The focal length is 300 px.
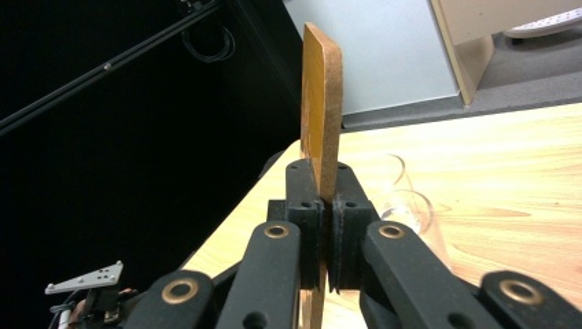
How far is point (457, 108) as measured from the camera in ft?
4.969

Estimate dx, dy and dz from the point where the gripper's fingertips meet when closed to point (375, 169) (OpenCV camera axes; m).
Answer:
(0.091, -0.001, 0.237)

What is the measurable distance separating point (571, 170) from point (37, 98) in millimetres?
1415

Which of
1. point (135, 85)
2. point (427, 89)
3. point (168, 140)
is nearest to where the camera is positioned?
point (135, 85)

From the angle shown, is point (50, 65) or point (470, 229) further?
point (50, 65)

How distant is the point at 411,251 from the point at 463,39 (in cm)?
158.6

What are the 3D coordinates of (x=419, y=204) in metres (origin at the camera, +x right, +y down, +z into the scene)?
(0.117, 0.037, 0.269)

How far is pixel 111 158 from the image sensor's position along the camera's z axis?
1207 mm

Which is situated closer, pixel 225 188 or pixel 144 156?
pixel 144 156

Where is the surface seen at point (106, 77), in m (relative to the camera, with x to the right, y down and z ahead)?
(-0.736, -0.349, 1.187)

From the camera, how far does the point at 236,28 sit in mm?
1543

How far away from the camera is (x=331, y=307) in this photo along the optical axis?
12.74 inches

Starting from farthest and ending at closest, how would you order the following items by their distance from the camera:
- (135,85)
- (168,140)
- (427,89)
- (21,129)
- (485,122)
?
(427,89) > (168,140) > (135,85) > (21,129) > (485,122)

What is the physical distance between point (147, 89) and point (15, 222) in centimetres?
67.8

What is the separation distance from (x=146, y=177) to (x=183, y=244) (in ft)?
1.275

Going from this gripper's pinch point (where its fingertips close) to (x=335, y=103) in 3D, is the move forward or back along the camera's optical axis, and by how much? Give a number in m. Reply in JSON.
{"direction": "back", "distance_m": 0.038}

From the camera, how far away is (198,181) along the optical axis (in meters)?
1.485

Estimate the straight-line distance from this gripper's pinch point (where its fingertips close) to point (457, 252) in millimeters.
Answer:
257

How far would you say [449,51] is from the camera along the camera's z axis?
4.534ft

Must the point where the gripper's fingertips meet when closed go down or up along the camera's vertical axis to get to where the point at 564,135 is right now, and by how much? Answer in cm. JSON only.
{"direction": "up", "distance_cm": 4.0}

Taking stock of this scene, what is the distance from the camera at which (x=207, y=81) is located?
1.504m

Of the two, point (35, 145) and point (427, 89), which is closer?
point (35, 145)

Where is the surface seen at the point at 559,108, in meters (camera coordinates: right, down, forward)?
(0.338, -0.070, 0.371)

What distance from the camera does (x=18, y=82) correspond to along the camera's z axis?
101.5 cm

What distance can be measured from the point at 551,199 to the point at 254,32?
146.8 centimetres

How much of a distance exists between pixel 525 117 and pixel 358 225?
0.435 meters

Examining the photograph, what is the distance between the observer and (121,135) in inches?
48.46
